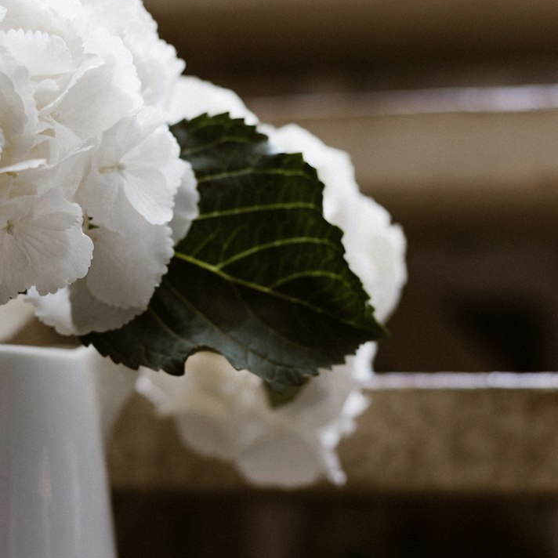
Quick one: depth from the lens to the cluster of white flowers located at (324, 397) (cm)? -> 80.9
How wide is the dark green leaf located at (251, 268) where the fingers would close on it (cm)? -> 9.7
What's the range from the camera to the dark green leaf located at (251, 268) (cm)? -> 75.4
